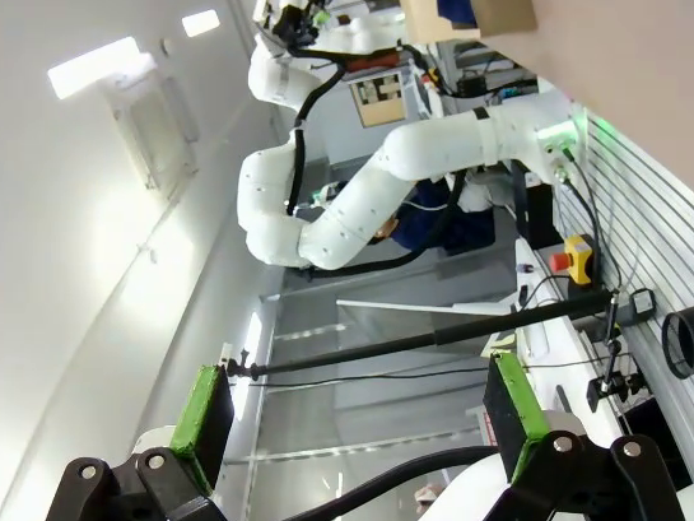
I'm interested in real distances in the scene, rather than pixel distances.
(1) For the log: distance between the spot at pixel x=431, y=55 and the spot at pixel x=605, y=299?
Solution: approximately 1.97 m
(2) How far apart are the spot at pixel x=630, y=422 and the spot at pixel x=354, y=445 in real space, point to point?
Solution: approximately 2.56 m
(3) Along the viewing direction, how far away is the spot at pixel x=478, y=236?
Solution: approximately 3.15 m
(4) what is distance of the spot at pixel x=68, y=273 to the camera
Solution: approximately 1.95 m
